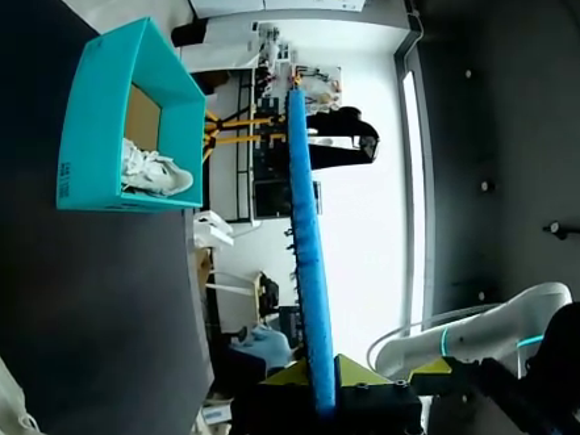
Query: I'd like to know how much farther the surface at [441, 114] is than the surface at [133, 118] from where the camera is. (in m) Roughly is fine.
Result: 2.3 metres
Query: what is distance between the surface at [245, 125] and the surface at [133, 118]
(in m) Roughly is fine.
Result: 2.3 metres
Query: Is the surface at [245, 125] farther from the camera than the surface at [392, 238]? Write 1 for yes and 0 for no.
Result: 0
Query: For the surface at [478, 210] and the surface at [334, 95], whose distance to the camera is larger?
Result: the surface at [334, 95]
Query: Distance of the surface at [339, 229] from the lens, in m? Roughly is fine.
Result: 3.2 metres
